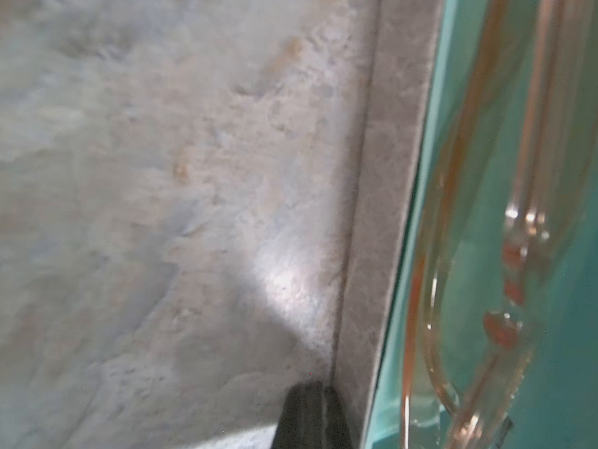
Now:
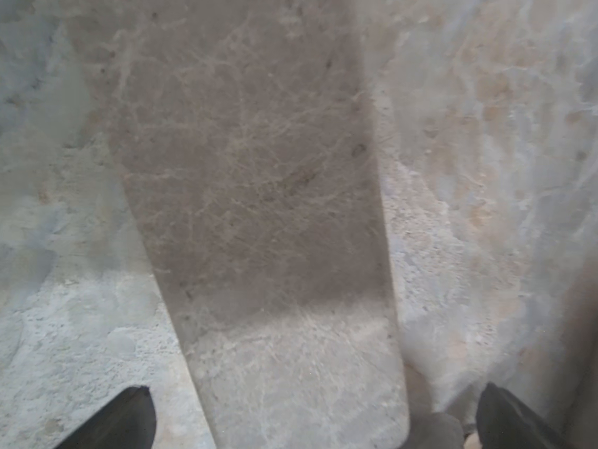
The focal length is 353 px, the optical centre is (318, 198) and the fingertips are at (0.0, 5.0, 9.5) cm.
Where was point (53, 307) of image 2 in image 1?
[152, 353]
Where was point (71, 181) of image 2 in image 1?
[230, 151]
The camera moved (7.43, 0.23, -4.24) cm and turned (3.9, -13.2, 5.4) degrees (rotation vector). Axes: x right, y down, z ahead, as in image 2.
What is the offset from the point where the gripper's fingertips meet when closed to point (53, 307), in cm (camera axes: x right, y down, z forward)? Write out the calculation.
Match in image 1: (152, 353)
Lens distortion: small
Without the rotation = (152, 353) rotated by (-3.9, 13.2, -5.4) degrees = (255, 381)
Shift in x = 255 − 53 = 202 px
Pixels from centre = 255 − 318 = -63 px
Depth = (focal length × move right − pixels from centre × move ahead) ÷ shift = (353 × 7.43 − (-63) × (-4.24)) ÷ 202 = (2622.79 − 267.12) ÷ 202 = 2355.67 ÷ 202 = 11.7 cm
Right of the camera ≈ -8.8 cm
Down from the camera ≈ 3.3 cm
From the fingertips = (right, down, depth) − fingertips = (-8.8, 3.3, 11.7) − (0.0, 5.0, 9.5) = (-8.8, -1.7, 2.2) cm
Between the fingers? no
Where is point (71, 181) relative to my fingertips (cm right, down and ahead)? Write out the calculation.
Match in image 1: (230, 151)
Lens distortion: small
Without the rotation = (230, 151) rotated by (-3.9, 13.2, -5.4) degrees = (311, 181)
Shift in x = 311 − 71 = 240 px
Pixels from centre = 311 − 318 = -7 px
Depth = (focal length × move right − pixels from centre × move ahead) ÷ shift = (353 × 7.43 − (-7) × (-4.24)) ÷ 240 = (2622.79 − 29.68) ÷ 240 = 2593.11 ÷ 240 = 10.8 cm
Right of the camera = (x − centre x) × depth ÷ focal length = (71 − 318) × 10.8 ÷ 353 = -7.6 cm
Down from the camera = (y − centre y) × depth ÷ focal length = (181 − 198) × 10.8 ÷ 353 = -0.5 cm
From the fingertips = (right, down, depth) − fingertips = (-7.6, -0.5, 10.8) − (0.0, 5.0, 9.5) = (-7.6, -5.5, 1.3) cm
Between the fingers? no
